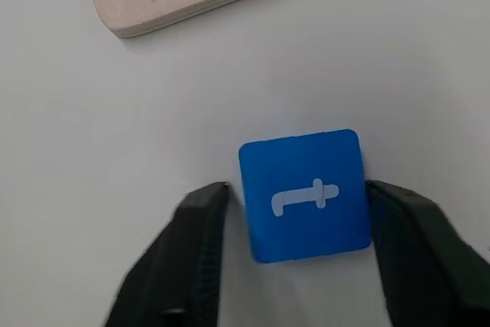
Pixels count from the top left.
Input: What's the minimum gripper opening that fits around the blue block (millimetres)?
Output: 31
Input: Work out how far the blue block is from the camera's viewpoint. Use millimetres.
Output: 99
